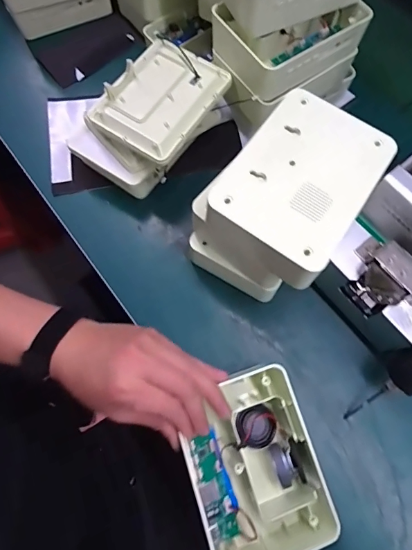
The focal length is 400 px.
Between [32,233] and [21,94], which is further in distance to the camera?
[32,233]

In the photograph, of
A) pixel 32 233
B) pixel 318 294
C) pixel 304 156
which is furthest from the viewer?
pixel 32 233

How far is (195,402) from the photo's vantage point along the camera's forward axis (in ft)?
1.094

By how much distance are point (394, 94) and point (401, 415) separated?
0.411m

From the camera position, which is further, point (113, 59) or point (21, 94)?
point (21, 94)

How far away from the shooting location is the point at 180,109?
1.301 feet

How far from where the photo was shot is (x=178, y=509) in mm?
518

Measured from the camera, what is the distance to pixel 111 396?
0.320 m

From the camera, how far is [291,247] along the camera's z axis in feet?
0.944

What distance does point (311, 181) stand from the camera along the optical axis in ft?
0.979

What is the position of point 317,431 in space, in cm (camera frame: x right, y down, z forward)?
(11.3, 15.2, 42.5)

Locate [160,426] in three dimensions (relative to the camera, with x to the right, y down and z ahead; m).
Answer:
(-0.037, 0.121, 0.352)

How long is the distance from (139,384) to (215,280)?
0.539 feet

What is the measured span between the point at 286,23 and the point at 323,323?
0.313m

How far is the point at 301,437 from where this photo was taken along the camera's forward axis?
37.2 cm

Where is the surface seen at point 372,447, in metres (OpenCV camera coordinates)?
(0.163, 0.162, 0.411)

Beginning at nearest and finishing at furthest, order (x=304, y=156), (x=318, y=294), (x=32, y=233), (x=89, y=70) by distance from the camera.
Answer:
(x=304, y=156)
(x=318, y=294)
(x=89, y=70)
(x=32, y=233)

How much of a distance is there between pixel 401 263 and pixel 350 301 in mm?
73

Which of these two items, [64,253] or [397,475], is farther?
[64,253]

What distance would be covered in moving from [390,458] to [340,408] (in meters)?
0.061

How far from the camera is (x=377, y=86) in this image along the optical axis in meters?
0.510

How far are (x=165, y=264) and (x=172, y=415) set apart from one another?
0.175 metres

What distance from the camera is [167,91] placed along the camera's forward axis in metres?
0.396
